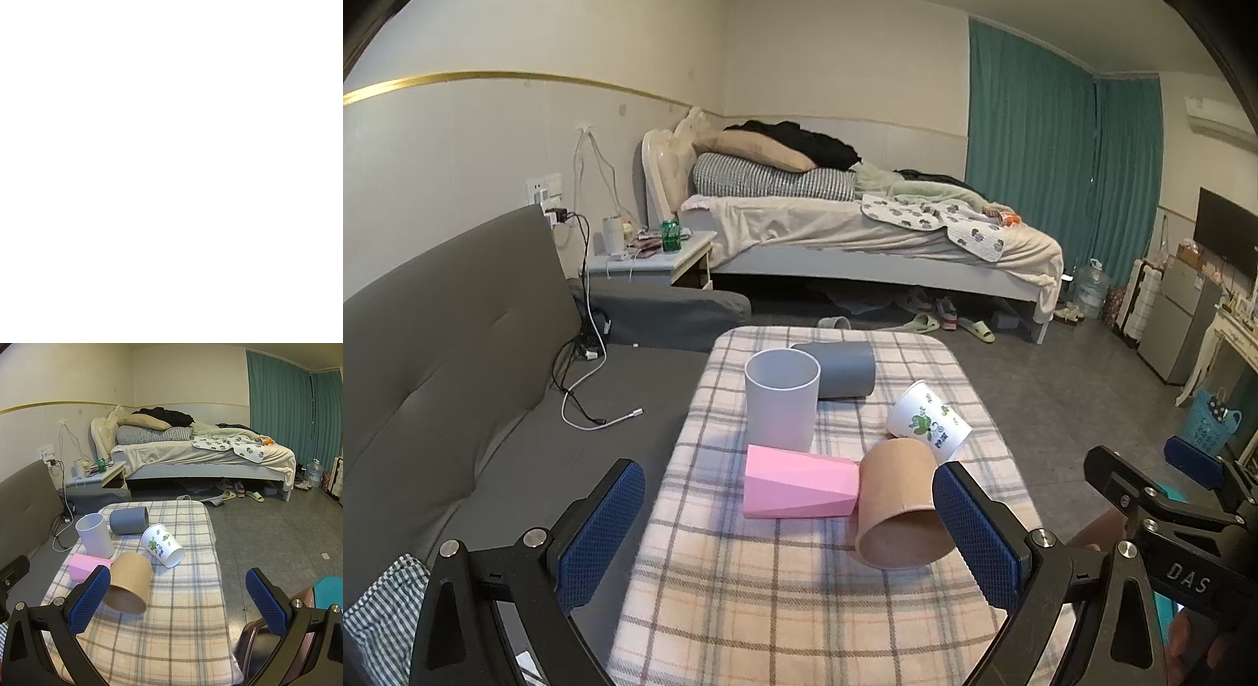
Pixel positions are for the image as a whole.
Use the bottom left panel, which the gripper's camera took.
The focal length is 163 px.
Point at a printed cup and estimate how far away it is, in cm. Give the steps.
Location: (163, 544)
Edge pixels: (146, 528), (179, 562)
Span in pixels = √((179 - 146)² + (562 - 528)²) = 47 px
True span ≈ 10.2 cm
Depth = focal length · true span / span in pixels = 163 · 10.2 / 47 = 35.4 cm
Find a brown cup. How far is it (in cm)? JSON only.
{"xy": [128, 583], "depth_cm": 22.0}
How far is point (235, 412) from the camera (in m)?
2.316
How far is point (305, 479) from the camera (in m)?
2.081
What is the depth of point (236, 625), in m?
0.628
